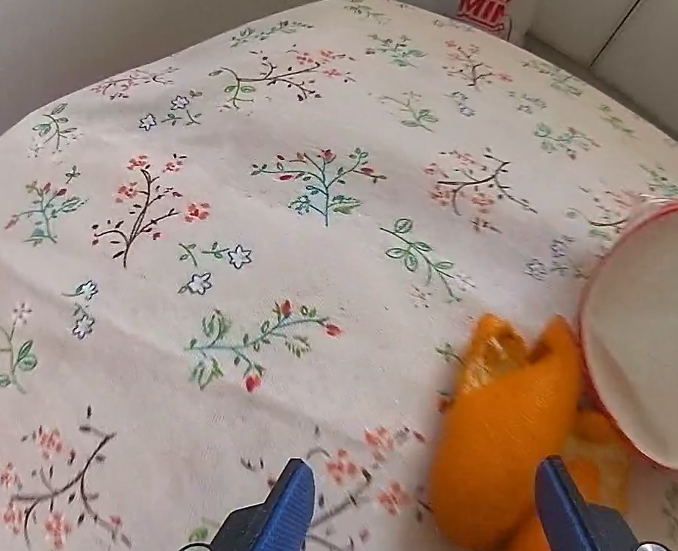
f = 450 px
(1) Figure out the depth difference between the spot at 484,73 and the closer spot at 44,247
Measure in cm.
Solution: Approximately 10.8 cm
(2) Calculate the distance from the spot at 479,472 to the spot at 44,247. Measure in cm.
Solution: Approximately 18.5 cm
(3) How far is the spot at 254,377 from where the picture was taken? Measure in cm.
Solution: Approximately 14.6 cm
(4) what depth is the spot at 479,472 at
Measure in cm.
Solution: Approximately 11.7 cm
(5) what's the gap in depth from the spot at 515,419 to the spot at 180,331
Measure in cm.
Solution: Approximately 2.7 cm
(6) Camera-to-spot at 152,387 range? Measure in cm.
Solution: Approximately 13.9 cm
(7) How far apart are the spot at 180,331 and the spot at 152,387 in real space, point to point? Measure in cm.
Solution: Approximately 2.1 cm
